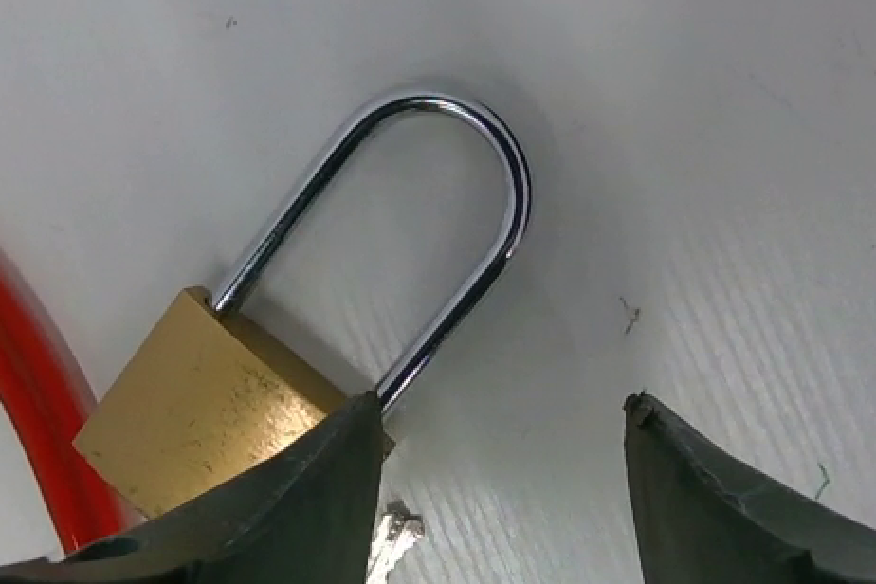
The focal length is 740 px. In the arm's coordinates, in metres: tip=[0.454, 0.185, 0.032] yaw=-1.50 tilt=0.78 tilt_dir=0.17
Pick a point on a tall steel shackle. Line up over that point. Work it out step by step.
Tall steel shackle: at (444, 192)
Going straight down, the gripper lands at: (510, 390)
Error right in the image ≈ -0.015 m
Error up in the image ≈ 0.044 m
Image right, in the arm's axes = (cos(yaw), sin(yaw)) = (cos(-1.50), sin(-1.50)) = (0.071, -0.997)
Image up, in the arm's axes = (-sin(yaw), cos(yaw)) = (0.997, 0.071)
Move = error right × image right + error up × image up = -0.015 × (0.071, -0.997) + 0.044 × (0.997, 0.071) = (0.043, 0.018) m
Goal = tip + move = (0.454, 0.185) + (0.043, 0.018) = (0.497, 0.203) m
Length of the move = √(0.043² + 0.018²) = 0.047 m
Lined up before moving (within 0.02 m)? 0.047 ≥ 0.02, so no
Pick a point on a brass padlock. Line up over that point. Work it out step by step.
Brass padlock: at (217, 402)
Going straight down, the gripper lands at: (510, 390)
Error right in the image ≈ -0.060 m
Error up in the image ≈ 0.000 m
Image right, in the arm's axes = (cos(yaw), sin(yaw)) = (cos(-1.50), sin(-1.50)) = (0.071, -0.997)
Image up, in the arm's axes = (-sin(yaw), cos(yaw)) = (0.997, 0.071)
Move = error right × image right + error up × image up = -0.060 × (0.071, -0.997) + 0.000 × (0.997, 0.071) = (-0.004, 0.060) m
Goal = tip + move = (0.454, 0.185) + (-0.004, 0.060) = (0.450, 0.245) m
Length of the move = √((-0.004)² + 0.060²) = 0.060 m
Lined up before moving (within 0.02 m)? 0.060 ≥ 0.02, so no
